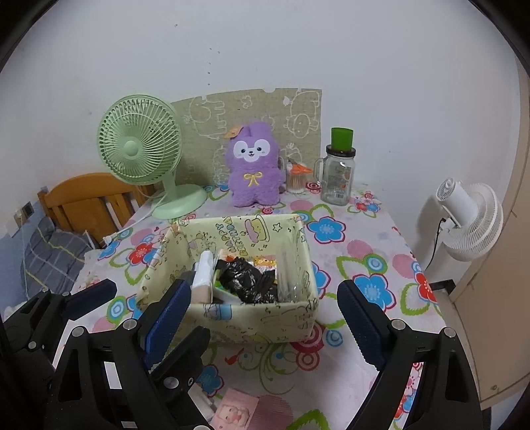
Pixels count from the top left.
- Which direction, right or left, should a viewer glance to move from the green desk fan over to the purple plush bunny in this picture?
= right
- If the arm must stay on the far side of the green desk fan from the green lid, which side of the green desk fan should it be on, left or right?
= left
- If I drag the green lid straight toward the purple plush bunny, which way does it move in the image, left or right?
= left
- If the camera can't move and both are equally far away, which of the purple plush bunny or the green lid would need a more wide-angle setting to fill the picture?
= the purple plush bunny
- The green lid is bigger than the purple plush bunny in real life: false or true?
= false
